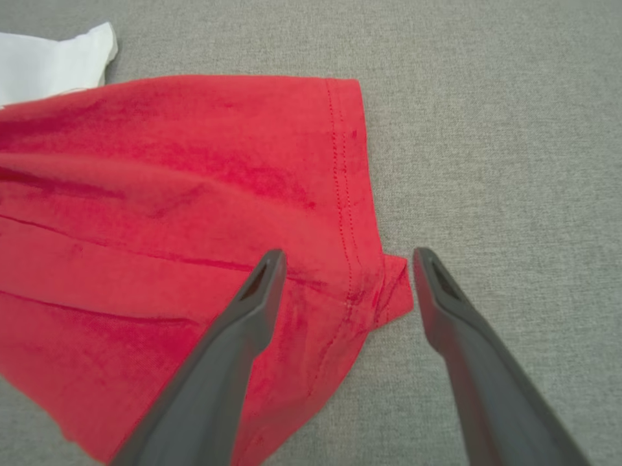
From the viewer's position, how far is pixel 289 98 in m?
0.162

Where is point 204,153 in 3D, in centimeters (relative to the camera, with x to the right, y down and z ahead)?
(-5.0, -3.7, 15.4)

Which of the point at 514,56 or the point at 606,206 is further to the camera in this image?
the point at 514,56

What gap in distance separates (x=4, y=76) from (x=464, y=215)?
10.78 inches

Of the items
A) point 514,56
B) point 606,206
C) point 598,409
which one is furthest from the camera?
point 514,56

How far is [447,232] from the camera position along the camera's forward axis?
15.3cm

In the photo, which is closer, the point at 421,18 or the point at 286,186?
the point at 286,186

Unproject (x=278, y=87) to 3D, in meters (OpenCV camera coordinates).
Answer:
(-0.017, -0.075, 0.164)

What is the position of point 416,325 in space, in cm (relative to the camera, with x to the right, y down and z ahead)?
(4.8, 4.2, 14.2)

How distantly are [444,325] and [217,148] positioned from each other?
0.126 m

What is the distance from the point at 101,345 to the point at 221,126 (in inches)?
4.18

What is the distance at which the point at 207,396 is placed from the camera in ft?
0.209

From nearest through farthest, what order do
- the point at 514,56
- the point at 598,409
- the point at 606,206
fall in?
1. the point at 598,409
2. the point at 606,206
3. the point at 514,56

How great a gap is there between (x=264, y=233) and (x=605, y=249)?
0.541 feet

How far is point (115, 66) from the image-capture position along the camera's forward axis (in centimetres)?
21.6

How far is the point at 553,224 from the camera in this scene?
0.491ft

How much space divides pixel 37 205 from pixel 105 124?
0.046m

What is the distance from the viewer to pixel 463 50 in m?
0.194

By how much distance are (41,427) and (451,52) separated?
11.80 inches

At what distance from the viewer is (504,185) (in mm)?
159

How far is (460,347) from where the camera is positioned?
0.230 feet

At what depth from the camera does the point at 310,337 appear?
0.398 ft
